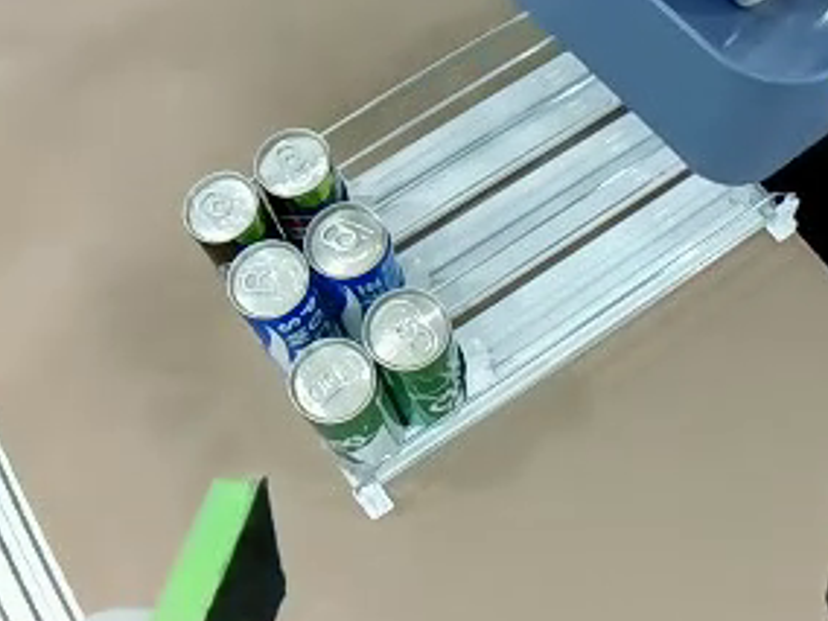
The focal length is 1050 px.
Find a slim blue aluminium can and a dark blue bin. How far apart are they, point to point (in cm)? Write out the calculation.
Slim blue aluminium can: at (348, 237), depth ≈ 63.3 cm
Dark blue bin: at (736, 88), depth ≈ 46.9 cm
Difference across the image ≈ 21.7 cm
Depth difference = 63.3 − 46.9 = 16.4 cm
Straight-line distance = √(difference across the image² + depth difference²) = √(21.7² + 16.4²) = 27.2 cm
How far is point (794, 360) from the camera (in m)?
0.737
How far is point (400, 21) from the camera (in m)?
0.882
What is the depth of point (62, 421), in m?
0.727
